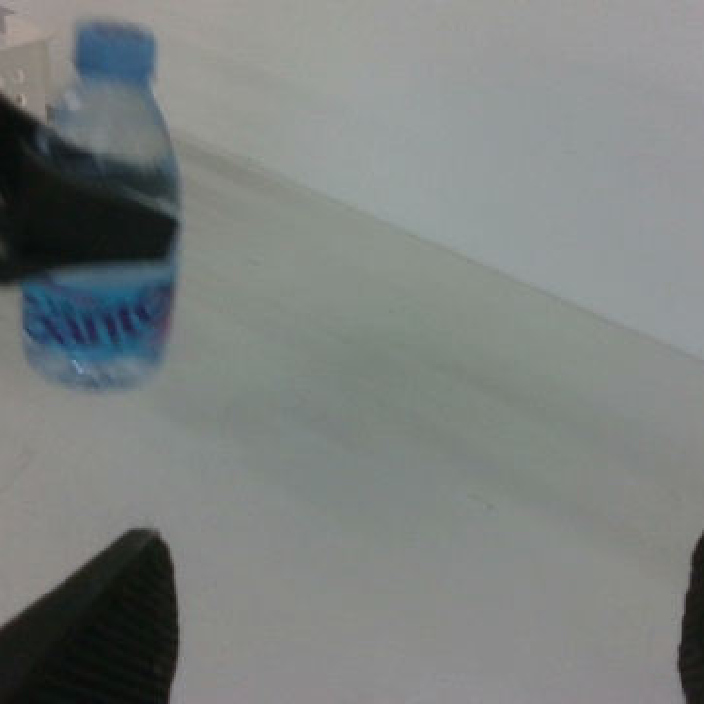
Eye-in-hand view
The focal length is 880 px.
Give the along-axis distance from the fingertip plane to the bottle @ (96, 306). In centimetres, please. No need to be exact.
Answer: 25
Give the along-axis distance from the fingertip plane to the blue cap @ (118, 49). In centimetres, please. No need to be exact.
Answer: 25
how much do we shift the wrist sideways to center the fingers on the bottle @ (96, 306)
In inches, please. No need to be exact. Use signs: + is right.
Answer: -5
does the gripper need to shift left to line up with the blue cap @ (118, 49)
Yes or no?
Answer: Yes
